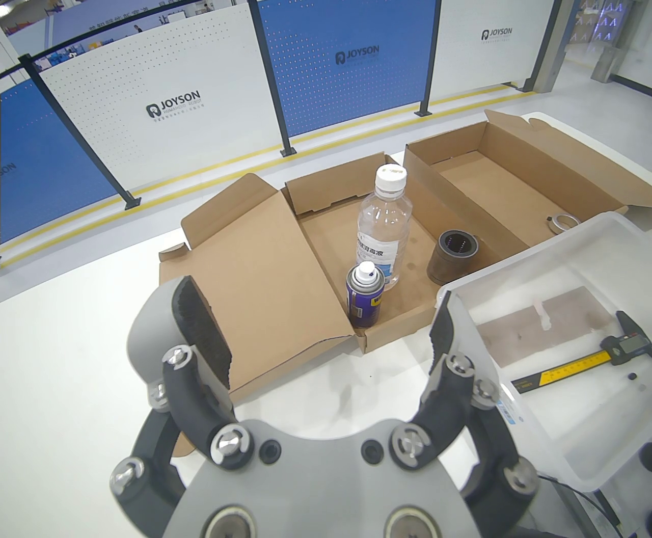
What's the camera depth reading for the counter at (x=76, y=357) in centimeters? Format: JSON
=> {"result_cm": 37.2}
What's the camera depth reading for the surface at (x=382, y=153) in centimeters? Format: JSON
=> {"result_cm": 46.4}
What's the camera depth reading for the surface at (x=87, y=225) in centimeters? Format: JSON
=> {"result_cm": 196.2}
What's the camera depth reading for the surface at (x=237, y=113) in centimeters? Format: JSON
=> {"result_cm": 192.9}
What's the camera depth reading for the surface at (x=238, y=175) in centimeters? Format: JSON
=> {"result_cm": 210.2}
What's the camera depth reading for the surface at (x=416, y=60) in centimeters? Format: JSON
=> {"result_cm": 204.5}
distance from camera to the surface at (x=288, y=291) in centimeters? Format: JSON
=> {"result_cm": 32.9}
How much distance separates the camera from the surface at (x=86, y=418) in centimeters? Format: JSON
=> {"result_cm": 31.5}
